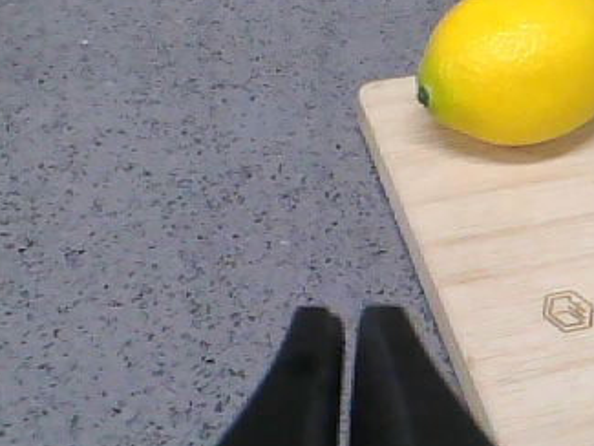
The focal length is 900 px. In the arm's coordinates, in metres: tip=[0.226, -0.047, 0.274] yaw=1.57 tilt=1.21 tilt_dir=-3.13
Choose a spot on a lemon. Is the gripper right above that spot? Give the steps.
Lemon: pixel (523, 61)
Spot straight below the gripper: below the picture
Offset right in the picture ≈ 0.064 m
Offset up in the picture ≈ 0.198 m
Picture right, in the arm's axes = (cos(yaw), sin(yaw)) = (cos(1.57), sin(1.57)) = (0.001, 1.000)
Picture up, in the arm's axes = (-sin(yaw), cos(yaw)) = (-1.000, 0.001)
Move = offset right × picture right + offset up × picture up = 0.064 × (0.001, 1.000) + 0.198 × (-1.000, 0.001) = (-0.198, 0.064) m
Goal = tip + move = (0.226, -0.047) + (-0.198, 0.064) = (0.028, 0.017) m
Distance to move = √((-0.198)² + 0.064²) = 0.208 m
Lined up (within 0.02 m)? 0.208 ≥ 0.02, so no
